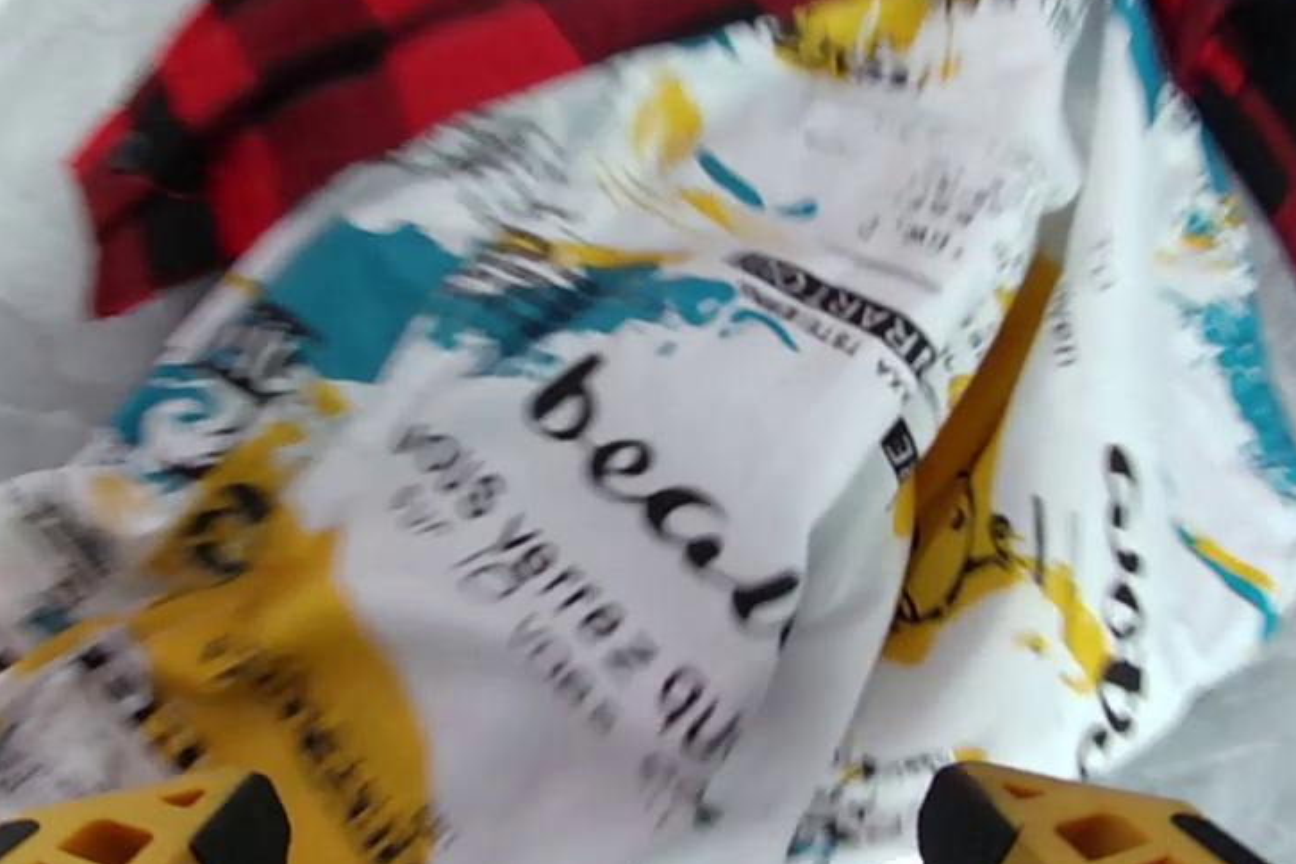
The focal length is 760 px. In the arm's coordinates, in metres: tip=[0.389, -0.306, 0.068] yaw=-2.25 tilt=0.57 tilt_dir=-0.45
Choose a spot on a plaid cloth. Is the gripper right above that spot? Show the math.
Plaid cloth: pixel (404, 8)
Spot straight below the gripper: (659, 702)
Offset right in the picture: about -0.063 m
Offset up in the picture: about 0.166 m
Picture right, in the arm's axes = (cos(yaw), sin(yaw)) = (cos(-2.25), sin(-2.25)) = (-0.628, -0.778)
Picture up, in the arm's axes = (-sin(yaw), cos(yaw)) = (0.778, -0.628)
Move = offset right * picture right + offset up * picture up = -0.063 * (-0.628, -0.778) + 0.166 * (0.778, -0.628) = (0.169, -0.055) m
New position = tip + move = (0.389, -0.306) + (0.169, -0.055) = (0.558, -0.361) m
Length of the move = sqrt(0.169^2 + (-0.055)^2) = 0.178 m
Lined up (within 0.02 m)? 0.178 >= 0.02, so no
